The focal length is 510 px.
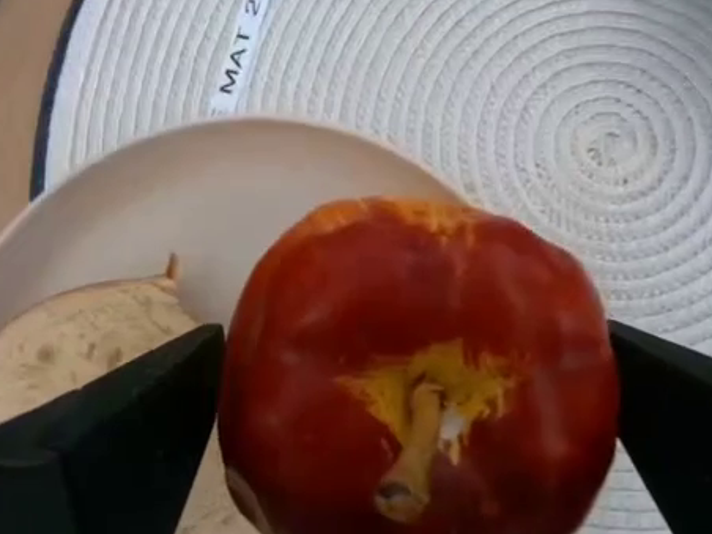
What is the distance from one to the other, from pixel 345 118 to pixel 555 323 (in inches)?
4.41

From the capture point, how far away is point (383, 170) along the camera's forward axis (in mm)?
156

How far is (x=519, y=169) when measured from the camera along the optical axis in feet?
0.530

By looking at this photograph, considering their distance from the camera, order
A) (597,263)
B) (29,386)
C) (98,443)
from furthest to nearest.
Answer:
(597,263) > (29,386) > (98,443)

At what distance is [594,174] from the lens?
0.523 feet

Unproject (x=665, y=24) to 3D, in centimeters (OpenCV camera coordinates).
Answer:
(10.0, -7.9, 16.4)

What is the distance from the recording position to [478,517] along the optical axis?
72mm

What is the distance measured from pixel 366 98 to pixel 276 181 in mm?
41

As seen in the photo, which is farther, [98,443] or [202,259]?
[202,259]

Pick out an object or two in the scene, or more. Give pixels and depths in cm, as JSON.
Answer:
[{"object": "red apple", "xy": [421, 377], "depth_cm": 7.5}, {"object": "bagel", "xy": [73, 363], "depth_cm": 13.4}]

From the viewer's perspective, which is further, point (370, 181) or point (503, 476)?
point (370, 181)

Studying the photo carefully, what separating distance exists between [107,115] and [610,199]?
0.550 ft

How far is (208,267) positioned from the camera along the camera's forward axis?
0.159 metres

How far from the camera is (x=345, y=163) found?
157mm

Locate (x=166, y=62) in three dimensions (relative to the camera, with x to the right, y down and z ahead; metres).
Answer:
(-0.066, -0.071, 0.176)

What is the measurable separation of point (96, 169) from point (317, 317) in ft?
0.378

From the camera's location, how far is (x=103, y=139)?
0.565 feet

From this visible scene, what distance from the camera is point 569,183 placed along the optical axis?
0.524ft
